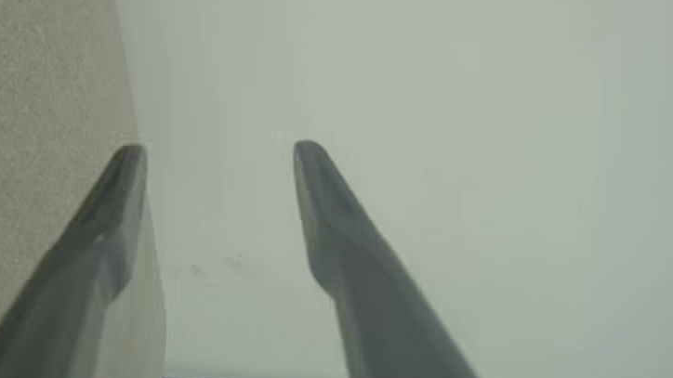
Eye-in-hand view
(1) Is the gap between the camera and the point at 266,115 smaller than 1400 mm? Reply YES or NO.
Solution: YES.
(2) From the point at 15,231, how far is the point at 222,196?
Solution: About 611 mm.
(3) What's the camera depth reading for the point at 209,159?
Solution: About 745 mm.
